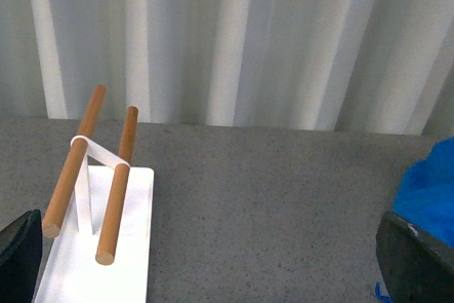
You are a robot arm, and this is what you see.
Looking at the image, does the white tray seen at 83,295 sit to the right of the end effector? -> No
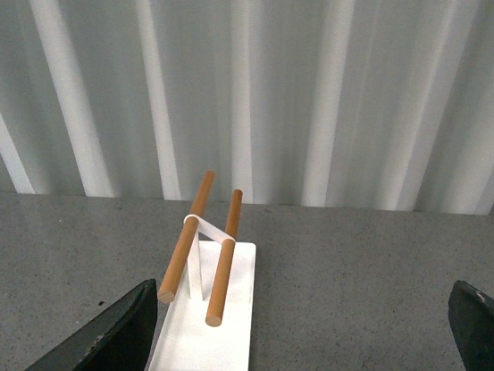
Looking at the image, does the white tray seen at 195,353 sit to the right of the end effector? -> No
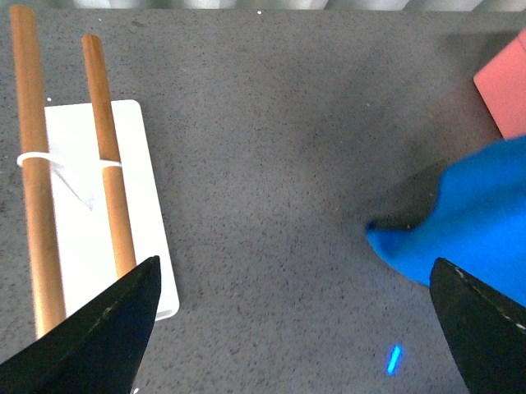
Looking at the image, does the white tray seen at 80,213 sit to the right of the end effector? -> No
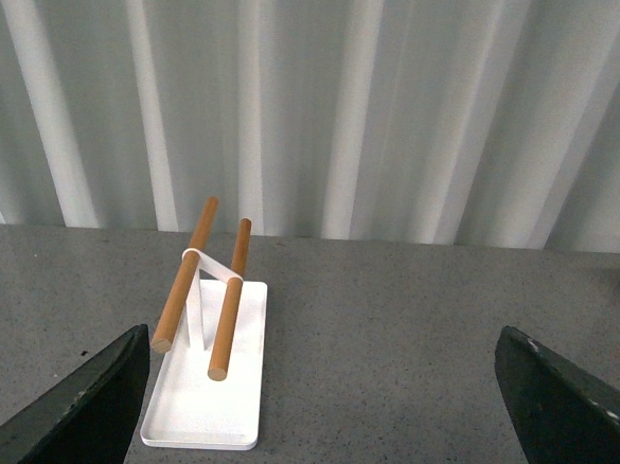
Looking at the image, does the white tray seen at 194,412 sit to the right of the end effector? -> No
